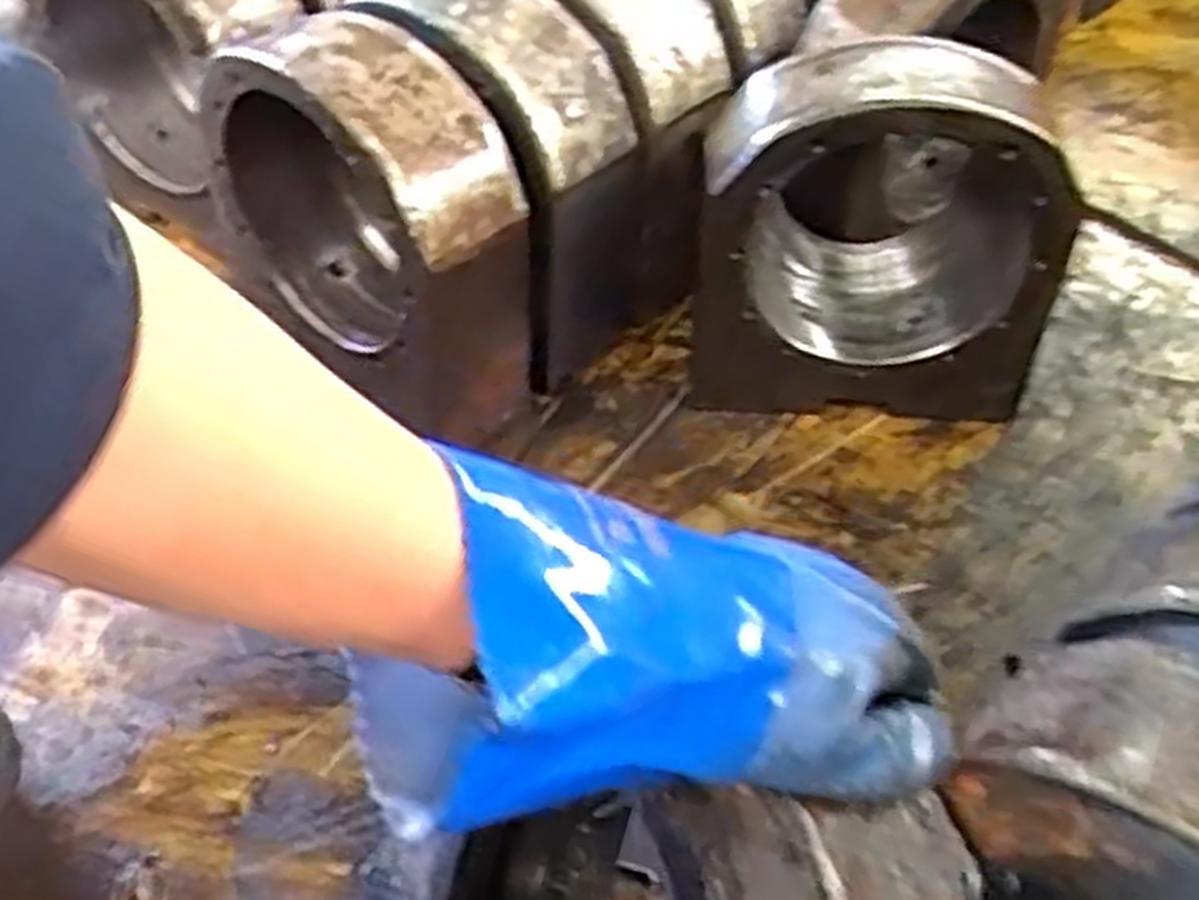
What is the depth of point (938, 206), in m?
0.75
